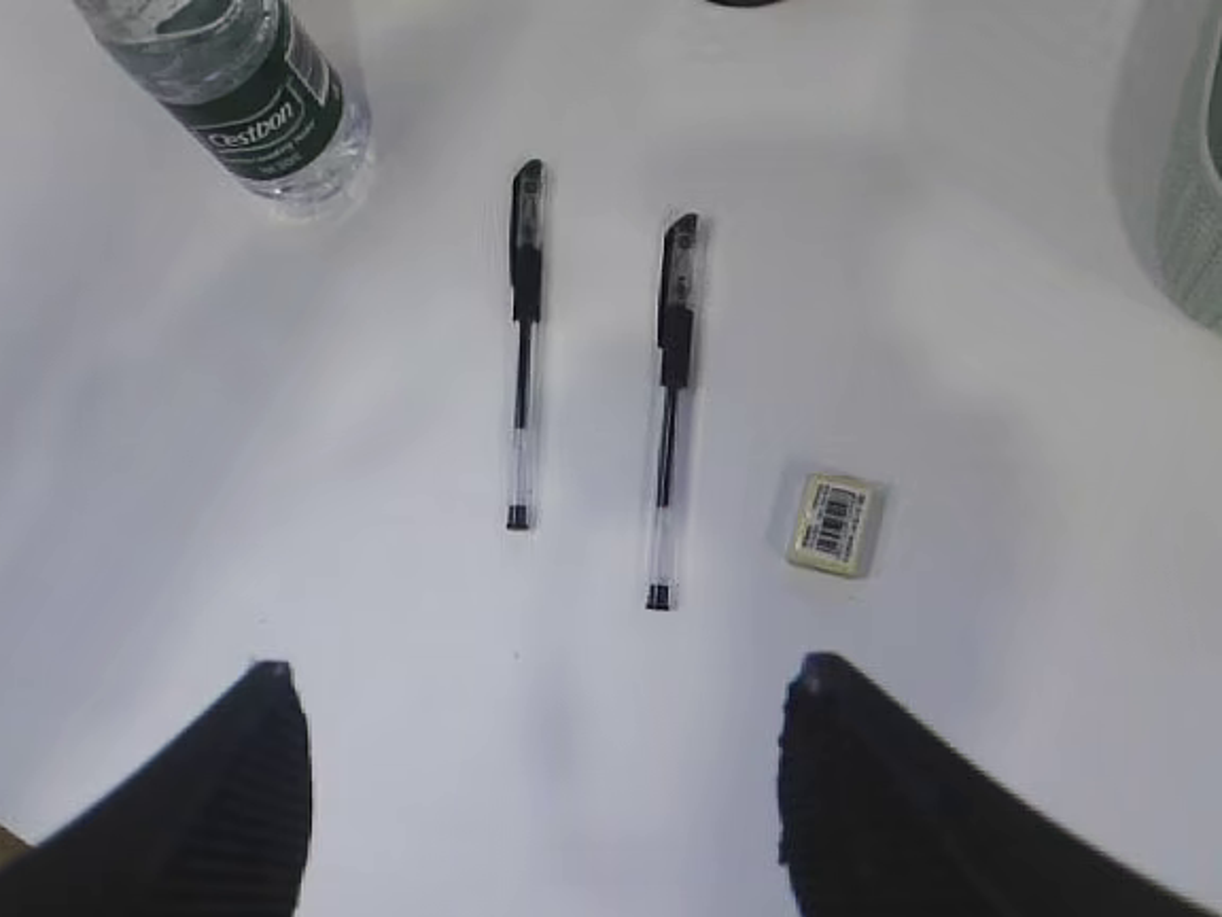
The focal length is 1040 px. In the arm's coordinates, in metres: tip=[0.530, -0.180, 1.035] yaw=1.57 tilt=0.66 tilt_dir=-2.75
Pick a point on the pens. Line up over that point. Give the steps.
Pens: pixel (525, 342)
Spot straight below the gripper: (731, 666)
Offset right in the image ≈ -0.074 m
Offset up in the image ≈ 0.124 m
Image right, in the arm's axes = (cos(yaw), sin(yaw)) = (cos(1.57), sin(1.57)) = (0.001, 1.000)
Image up, in the arm's axes = (-sin(yaw), cos(yaw)) = (-1.000, 0.001)
Move = offset right × image right + offset up × image up = -0.074 × (0.001, 1.000) + 0.124 × (-1.000, 0.001) = (-0.124, -0.074) m
Goal = tip + move = (0.530, -0.180) + (-0.124, -0.074) = (0.406, -0.254) m
Length of the move = √((-0.124)² + (-0.074)²) = 0.144 m
Lined up before moving (within 0.02 m)? 0.144 ≥ 0.02, so no
